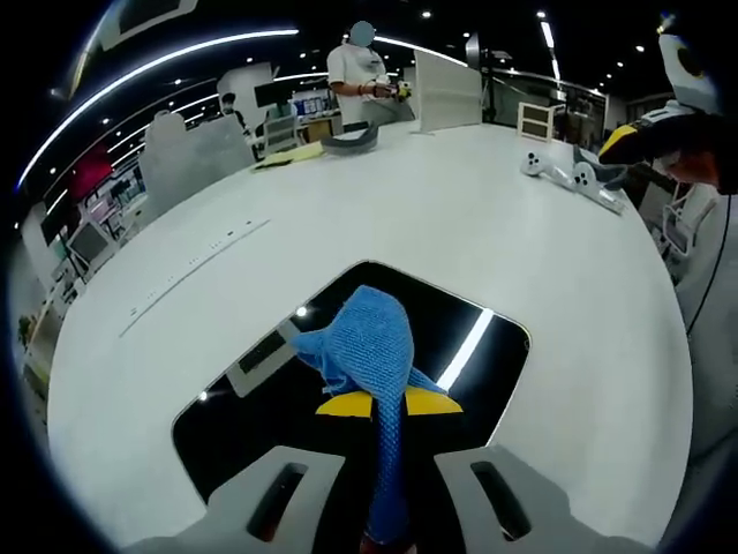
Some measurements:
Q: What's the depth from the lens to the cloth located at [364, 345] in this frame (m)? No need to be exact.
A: The camera is 0.11 m from the cloth located at [364, 345].
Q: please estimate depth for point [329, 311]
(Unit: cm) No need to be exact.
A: It's about 18 cm away.
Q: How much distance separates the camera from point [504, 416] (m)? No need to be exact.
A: 0.11 m or so.
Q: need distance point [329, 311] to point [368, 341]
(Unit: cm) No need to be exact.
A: Roughly 7 cm in a straight line.
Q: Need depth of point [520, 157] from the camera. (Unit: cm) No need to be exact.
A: Depth: 53 cm.
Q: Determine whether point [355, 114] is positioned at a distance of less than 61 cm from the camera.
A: no
